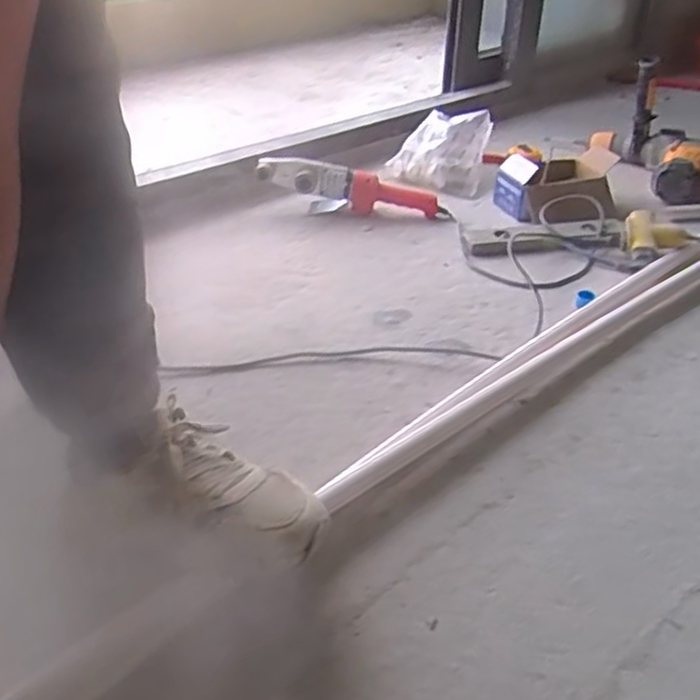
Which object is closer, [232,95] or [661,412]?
[661,412]

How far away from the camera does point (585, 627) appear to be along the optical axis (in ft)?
2.189

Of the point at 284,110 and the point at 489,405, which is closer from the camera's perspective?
the point at 489,405

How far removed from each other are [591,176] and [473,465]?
803mm

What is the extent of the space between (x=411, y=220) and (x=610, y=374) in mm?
472

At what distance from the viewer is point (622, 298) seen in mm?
1161

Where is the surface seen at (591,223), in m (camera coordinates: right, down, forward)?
(0.425, -0.225, 1.273)

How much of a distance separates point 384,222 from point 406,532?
2.306ft

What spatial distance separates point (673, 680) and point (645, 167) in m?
1.149

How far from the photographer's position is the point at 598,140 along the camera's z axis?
63.85 inches

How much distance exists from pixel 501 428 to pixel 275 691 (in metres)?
0.408

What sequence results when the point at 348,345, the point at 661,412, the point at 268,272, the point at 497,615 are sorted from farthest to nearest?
the point at 268,272, the point at 348,345, the point at 661,412, the point at 497,615

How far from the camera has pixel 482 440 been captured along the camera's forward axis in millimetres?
861

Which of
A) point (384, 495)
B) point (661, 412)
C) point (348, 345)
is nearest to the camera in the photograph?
point (384, 495)

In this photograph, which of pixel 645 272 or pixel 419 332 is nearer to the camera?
pixel 419 332

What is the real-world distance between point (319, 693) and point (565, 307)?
679mm

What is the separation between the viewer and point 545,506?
0.782m

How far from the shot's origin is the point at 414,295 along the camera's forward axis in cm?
109.8

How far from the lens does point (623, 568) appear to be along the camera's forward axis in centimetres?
72.5

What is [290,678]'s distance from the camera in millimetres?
608

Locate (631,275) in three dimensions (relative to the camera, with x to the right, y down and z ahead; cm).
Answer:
(45.8, -12.3, 118.6)

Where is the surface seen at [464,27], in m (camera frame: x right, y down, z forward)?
(0.274, -0.774, 1.686)

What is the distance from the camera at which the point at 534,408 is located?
2.986 feet
